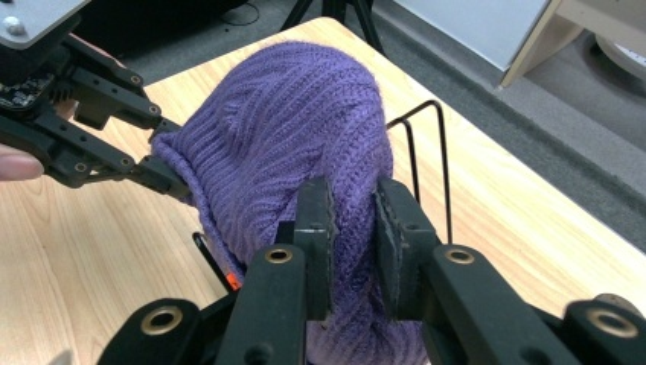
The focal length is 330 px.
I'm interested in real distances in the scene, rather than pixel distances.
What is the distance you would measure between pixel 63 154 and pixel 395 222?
183 mm

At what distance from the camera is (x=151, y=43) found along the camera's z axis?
1426 mm

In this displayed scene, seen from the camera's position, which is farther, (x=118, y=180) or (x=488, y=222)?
(x=488, y=222)

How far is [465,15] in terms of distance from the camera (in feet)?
4.274

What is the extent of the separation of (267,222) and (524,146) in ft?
4.219

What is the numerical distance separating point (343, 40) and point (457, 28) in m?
1.081

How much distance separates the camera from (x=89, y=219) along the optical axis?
0.339m

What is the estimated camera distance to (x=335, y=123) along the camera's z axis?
112mm

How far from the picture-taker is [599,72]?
1387mm

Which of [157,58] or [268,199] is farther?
[157,58]

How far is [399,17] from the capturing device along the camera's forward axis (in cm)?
156.2

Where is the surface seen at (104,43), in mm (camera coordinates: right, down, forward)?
(-860, -556, 1298)

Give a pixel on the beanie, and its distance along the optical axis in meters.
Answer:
(305, 152), 0.121 meters

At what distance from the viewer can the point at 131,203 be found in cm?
35.1

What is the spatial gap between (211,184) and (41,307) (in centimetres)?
24.5

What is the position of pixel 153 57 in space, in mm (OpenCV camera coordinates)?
(-730, -548, 1422)

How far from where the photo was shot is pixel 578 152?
3.776 ft

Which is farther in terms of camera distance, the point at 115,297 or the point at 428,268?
the point at 115,297
